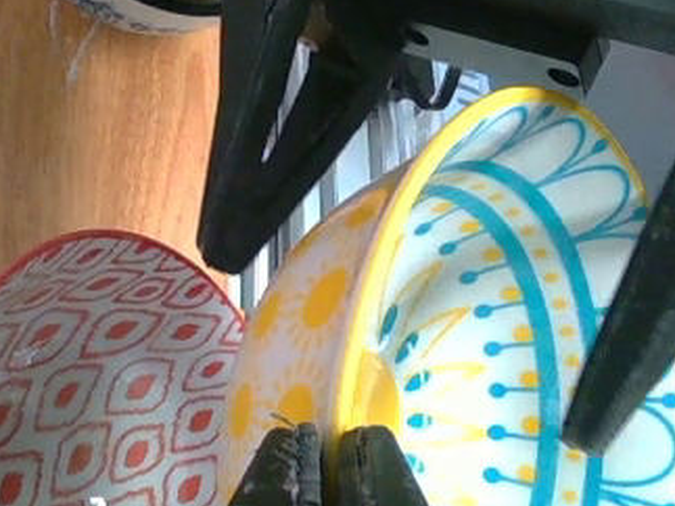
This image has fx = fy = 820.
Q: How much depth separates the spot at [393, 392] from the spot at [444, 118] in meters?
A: 0.262 meters
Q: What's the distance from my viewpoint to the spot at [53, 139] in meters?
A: 0.311 meters
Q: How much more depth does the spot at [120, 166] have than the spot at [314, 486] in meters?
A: 0.242 meters
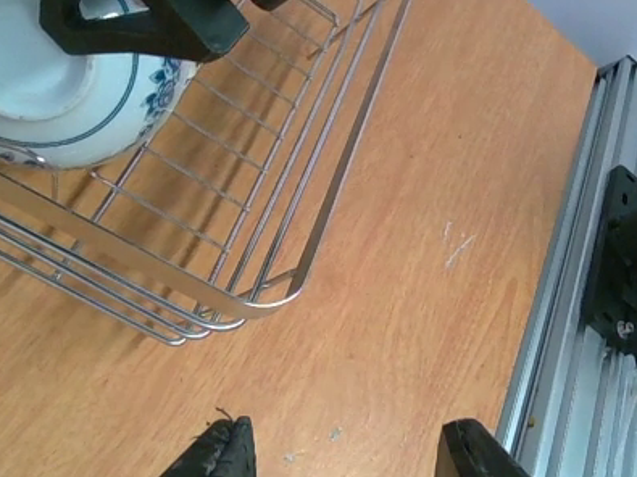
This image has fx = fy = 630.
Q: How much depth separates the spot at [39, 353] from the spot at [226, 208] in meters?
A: 0.082 meters
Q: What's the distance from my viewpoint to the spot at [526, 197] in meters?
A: 0.518 meters
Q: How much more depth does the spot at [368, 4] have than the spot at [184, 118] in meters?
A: 0.146 meters
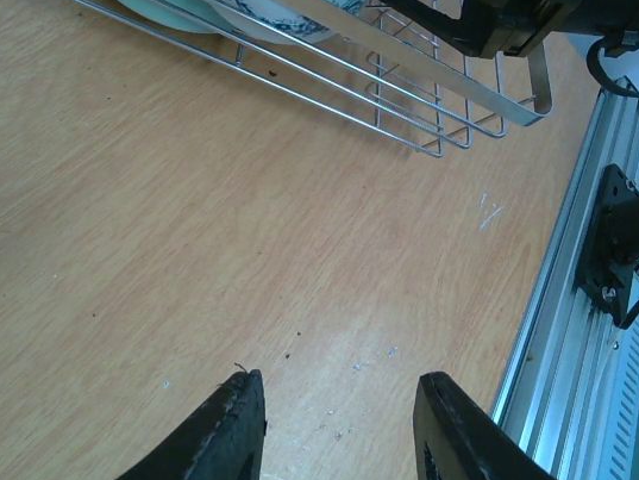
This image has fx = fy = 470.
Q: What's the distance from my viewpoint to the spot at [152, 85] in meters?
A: 0.289 meters
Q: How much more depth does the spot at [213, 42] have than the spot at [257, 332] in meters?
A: 0.046 meters
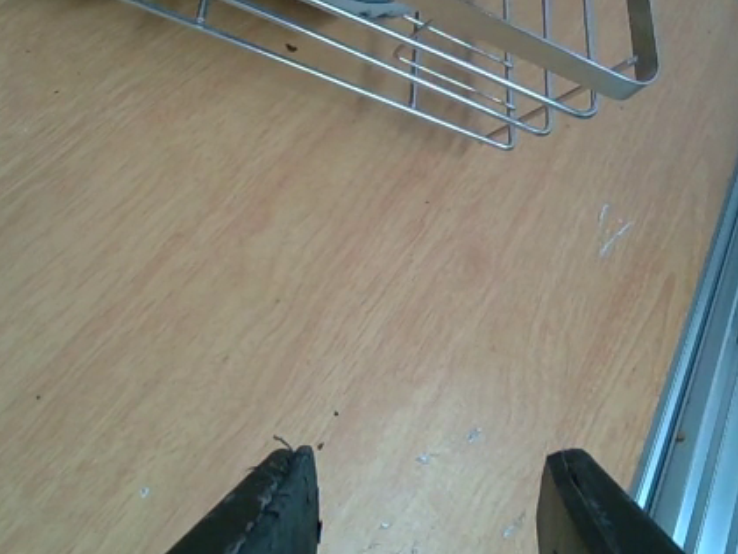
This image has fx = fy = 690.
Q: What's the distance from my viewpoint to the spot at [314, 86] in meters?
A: 0.352 meters
